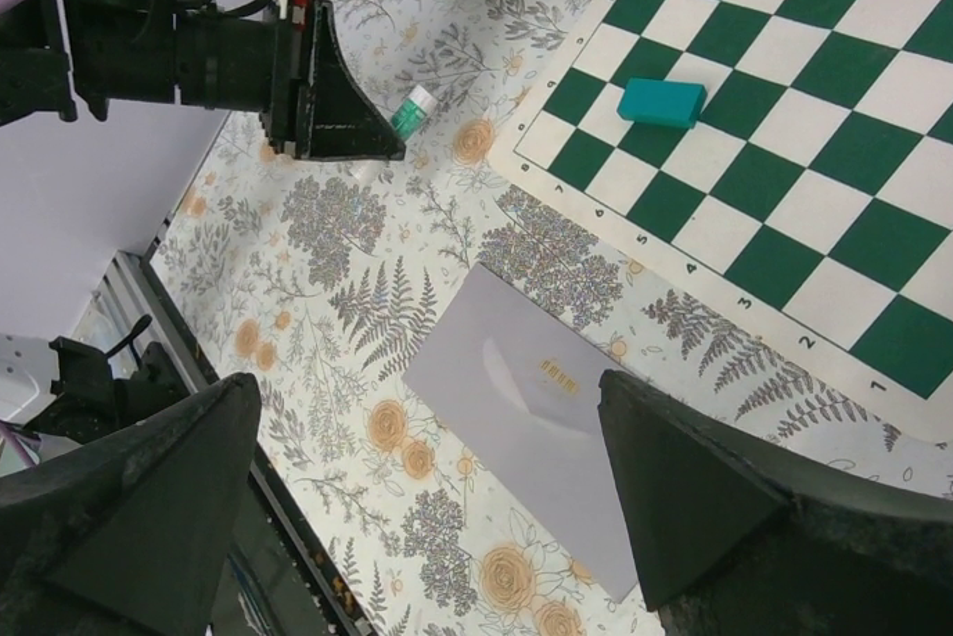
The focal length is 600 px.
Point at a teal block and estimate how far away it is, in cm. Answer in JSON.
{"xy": [664, 103], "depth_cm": 37.8}
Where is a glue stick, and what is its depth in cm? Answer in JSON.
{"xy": [414, 110], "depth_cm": 43.6}
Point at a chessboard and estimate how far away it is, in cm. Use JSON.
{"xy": [815, 209], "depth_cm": 32.4}
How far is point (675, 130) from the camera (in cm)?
38.3
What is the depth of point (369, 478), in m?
0.472
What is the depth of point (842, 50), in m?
0.333
